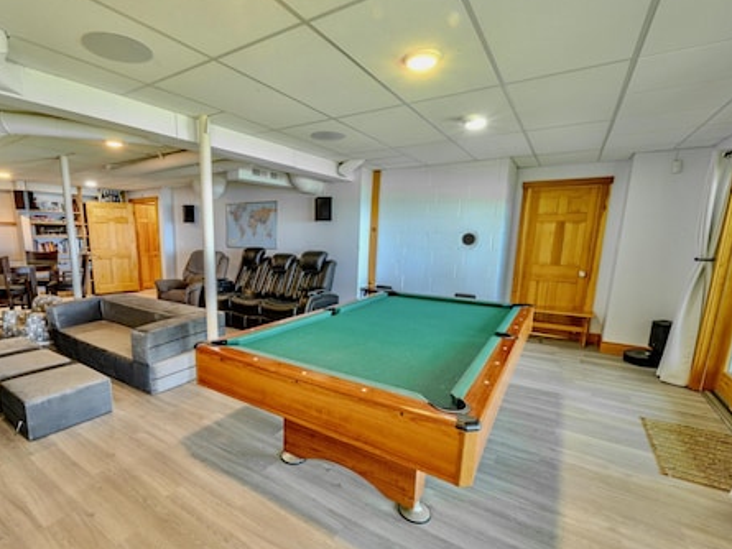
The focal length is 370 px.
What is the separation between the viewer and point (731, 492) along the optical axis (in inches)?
90.2

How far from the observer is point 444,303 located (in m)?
3.70

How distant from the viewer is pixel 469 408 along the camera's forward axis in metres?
1.38

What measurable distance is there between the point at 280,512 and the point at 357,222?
413 centimetres

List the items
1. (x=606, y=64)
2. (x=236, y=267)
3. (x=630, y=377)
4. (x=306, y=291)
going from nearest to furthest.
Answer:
(x=606, y=64) < (x=630, y=377) < (x=306, y=291) < (x=236, y=267)

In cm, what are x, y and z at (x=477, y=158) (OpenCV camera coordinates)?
(129, -139, 488)

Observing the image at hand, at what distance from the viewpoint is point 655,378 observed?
416cm

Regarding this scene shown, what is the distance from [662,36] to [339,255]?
4070 mm

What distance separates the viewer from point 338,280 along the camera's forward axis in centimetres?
561

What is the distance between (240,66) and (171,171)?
12.1ft

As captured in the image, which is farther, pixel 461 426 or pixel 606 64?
pixel 606 64

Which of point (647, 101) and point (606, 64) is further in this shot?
point (647, 101)

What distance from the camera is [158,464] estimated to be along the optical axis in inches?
79.7

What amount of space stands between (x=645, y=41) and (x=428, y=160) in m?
2.97

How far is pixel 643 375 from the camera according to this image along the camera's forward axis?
425 centimetres

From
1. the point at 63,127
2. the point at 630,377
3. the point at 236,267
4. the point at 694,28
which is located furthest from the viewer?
the point at 236,267

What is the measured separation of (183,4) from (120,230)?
7.47 m

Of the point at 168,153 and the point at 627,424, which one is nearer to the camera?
the point at 627,424

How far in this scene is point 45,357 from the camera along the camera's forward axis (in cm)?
274

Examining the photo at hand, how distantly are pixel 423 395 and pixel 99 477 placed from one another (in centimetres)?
193

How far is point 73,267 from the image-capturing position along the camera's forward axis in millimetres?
4337

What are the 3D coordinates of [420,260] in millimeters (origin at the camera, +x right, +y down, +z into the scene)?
(711, -169, 5527)

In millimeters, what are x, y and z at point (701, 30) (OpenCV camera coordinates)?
(1470, -1082, 1995)
